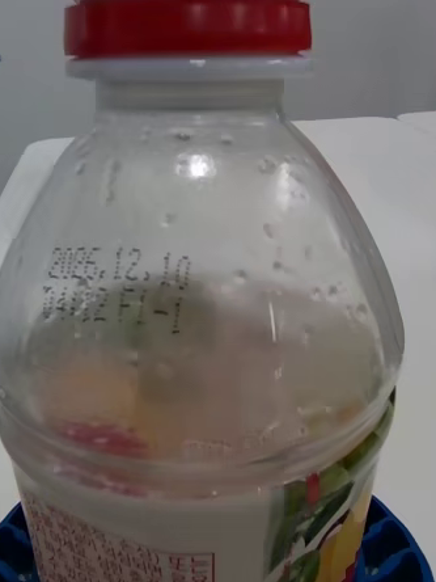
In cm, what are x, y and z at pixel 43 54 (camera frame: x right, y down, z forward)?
(-42.8, -58.0, 127.8)

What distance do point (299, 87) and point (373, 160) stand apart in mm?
827

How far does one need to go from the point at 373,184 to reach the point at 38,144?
0.484 metres

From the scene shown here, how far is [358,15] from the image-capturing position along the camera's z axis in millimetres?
1349

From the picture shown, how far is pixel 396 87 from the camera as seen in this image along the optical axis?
1.443 m

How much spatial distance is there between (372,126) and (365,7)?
2.334 ft

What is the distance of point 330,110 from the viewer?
1.448 meters

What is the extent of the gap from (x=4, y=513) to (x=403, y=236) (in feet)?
1.303

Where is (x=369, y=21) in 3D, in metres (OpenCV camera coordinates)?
(0.384, -0.681, 1.360)

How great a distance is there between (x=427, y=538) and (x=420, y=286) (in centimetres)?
22.6

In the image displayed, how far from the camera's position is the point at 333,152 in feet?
2.307

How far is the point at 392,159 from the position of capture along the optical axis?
67.1 centimetres

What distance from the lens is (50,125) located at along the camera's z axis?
53.51 inches

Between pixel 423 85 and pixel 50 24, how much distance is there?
0.982m

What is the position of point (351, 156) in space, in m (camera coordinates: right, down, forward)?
(0.173, -0.173, 0.689)

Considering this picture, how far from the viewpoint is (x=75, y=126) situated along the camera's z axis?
1.366m

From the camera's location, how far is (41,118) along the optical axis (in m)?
1.350

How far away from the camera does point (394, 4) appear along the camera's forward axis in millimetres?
1350
